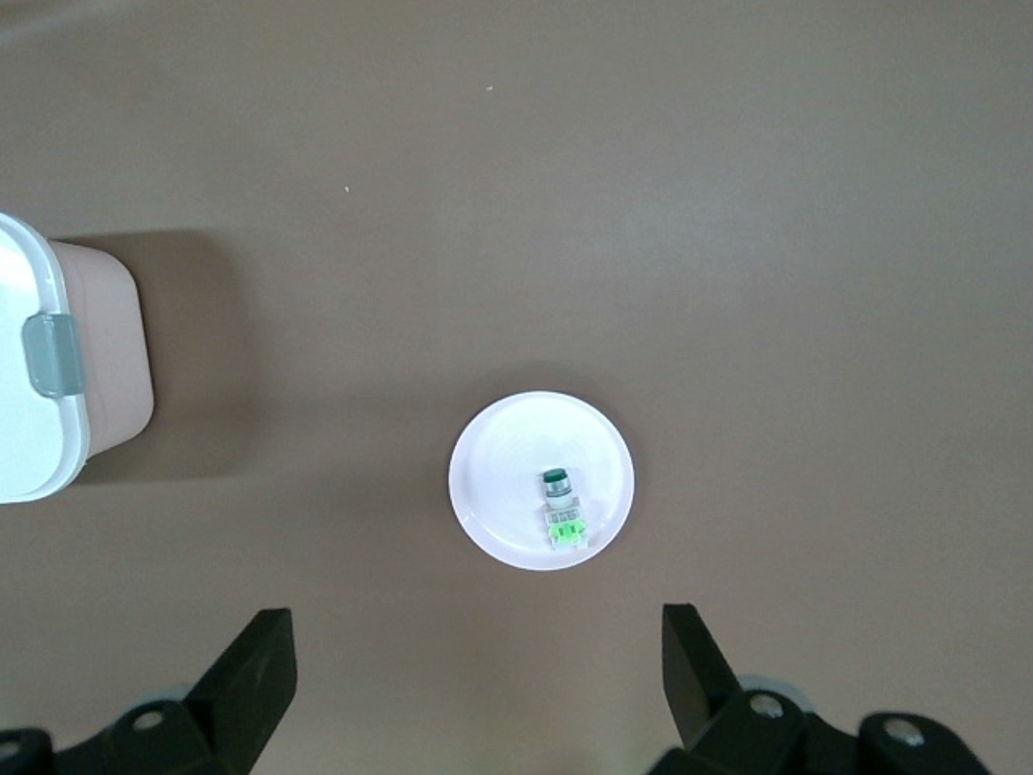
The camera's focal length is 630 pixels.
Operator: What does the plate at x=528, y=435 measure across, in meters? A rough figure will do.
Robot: Probably around 0.18 m.
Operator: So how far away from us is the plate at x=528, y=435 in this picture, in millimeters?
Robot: Estimated at 630 mm.
